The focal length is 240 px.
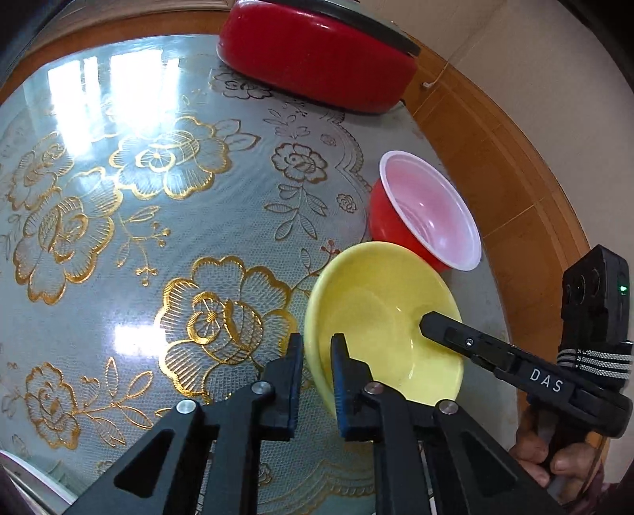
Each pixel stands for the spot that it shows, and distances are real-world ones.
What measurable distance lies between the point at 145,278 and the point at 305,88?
11.05 inches

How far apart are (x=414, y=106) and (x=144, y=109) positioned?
1477 millimetres

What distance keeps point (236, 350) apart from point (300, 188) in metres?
0.139

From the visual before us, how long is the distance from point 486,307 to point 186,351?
314 mm

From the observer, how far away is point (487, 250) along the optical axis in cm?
86.7

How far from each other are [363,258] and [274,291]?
0.060 metres

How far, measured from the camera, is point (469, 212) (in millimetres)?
199

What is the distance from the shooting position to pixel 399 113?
0.387m

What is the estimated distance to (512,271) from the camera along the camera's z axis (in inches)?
29.62

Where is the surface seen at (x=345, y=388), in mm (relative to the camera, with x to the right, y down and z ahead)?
(10, 39, 79)

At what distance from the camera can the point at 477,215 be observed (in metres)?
0.903

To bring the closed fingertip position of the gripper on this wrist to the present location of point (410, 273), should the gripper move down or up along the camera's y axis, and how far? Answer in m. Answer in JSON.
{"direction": "up", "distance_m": 0.037}

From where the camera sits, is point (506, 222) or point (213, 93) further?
point (506, 222)

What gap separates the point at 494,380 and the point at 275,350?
0.260 metres

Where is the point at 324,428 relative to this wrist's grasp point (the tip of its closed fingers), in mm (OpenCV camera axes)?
(6, 61, 1)

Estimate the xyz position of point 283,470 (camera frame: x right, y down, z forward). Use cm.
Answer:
(-2.0, 11.7, 11.1)

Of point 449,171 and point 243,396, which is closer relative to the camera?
point 243,396

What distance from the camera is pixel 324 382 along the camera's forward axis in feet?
0.334

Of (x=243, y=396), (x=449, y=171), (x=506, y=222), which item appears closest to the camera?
(x=243, y=396)

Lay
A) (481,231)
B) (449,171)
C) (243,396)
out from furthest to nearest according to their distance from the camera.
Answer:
(449,171), (481,231), (243,396)

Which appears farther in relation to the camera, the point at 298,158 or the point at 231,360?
the point at 298,158

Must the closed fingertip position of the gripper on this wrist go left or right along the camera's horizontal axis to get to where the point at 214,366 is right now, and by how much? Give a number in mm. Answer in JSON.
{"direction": "left", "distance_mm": 57}

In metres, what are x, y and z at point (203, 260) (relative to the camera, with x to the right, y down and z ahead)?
(-0.071, -0.010, 0.143)

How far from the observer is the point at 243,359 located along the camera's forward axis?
0.430 feet

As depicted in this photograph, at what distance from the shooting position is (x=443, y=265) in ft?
0.504

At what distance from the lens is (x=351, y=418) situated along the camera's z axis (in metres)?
0.067

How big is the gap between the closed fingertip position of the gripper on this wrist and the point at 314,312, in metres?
0.026
